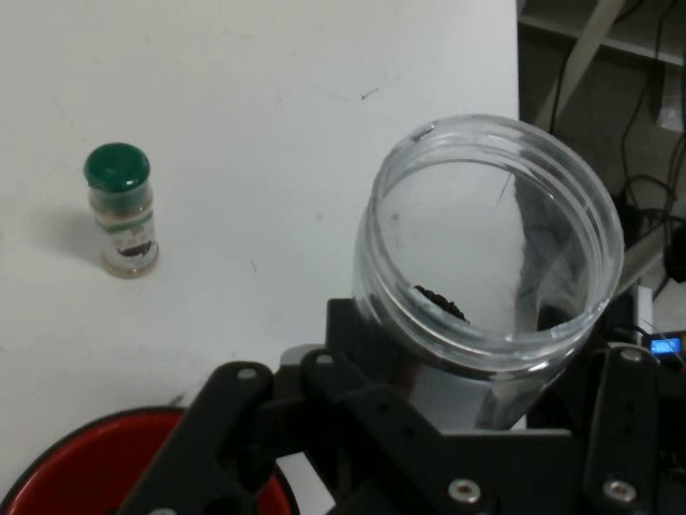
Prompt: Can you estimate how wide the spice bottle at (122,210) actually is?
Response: 1.4 inches.

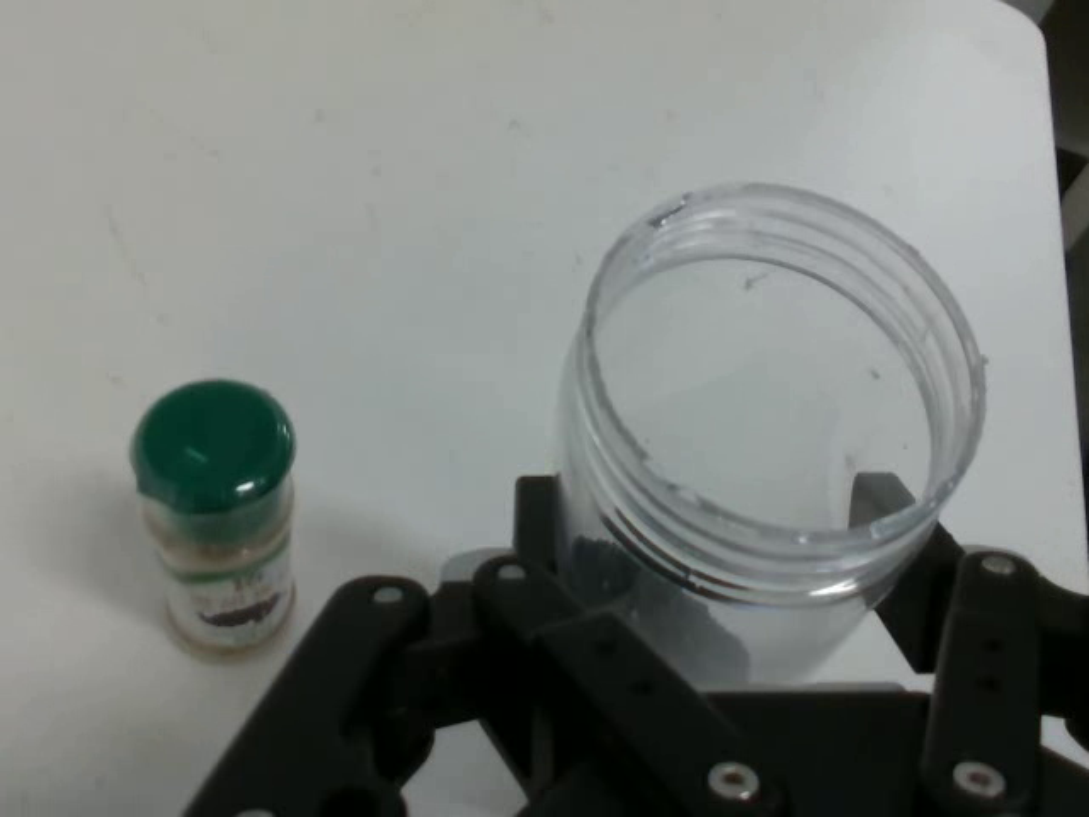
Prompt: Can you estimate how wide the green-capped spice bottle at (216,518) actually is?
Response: 1.4 inches.

